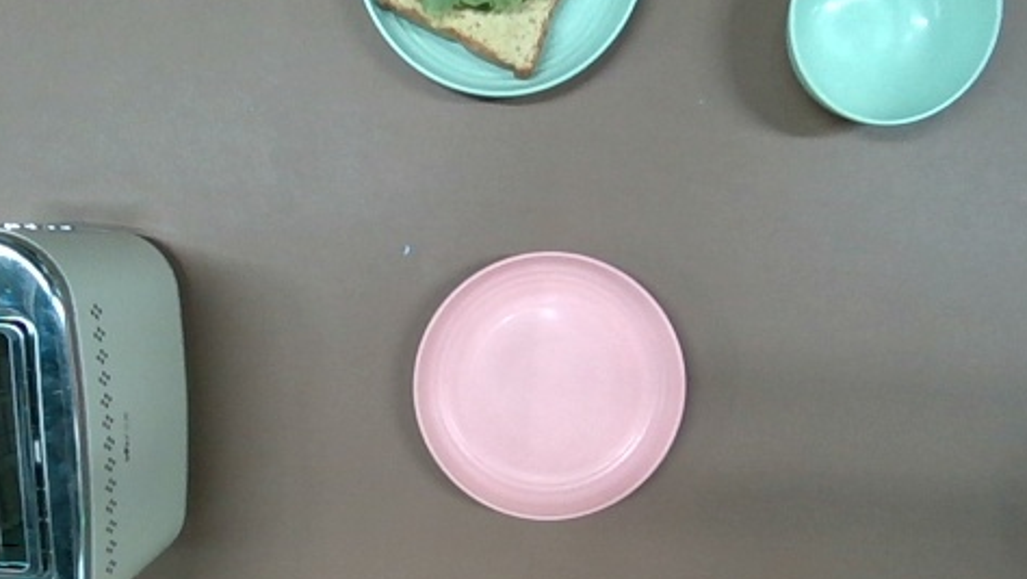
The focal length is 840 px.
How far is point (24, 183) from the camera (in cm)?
61.2
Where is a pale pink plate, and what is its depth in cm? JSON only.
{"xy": [549, 387], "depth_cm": 63.5}
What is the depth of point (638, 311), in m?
0.61
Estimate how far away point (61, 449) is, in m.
0.47
